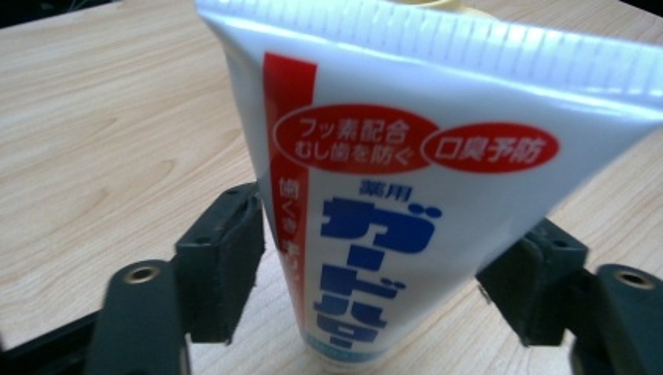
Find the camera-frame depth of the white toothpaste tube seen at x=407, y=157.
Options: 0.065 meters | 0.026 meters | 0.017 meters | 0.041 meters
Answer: 0.041 meters
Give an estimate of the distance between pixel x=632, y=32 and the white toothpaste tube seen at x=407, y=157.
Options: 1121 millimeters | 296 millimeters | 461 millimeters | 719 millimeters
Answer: 461 millimeters
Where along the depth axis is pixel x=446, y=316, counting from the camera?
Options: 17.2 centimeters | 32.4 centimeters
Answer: 17.2 centimeters
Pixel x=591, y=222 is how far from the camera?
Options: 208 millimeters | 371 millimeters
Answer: 208 millimeters
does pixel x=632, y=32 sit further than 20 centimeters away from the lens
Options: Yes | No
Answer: Yes
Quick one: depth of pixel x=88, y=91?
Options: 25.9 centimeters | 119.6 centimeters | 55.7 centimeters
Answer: 25.9 centimeters
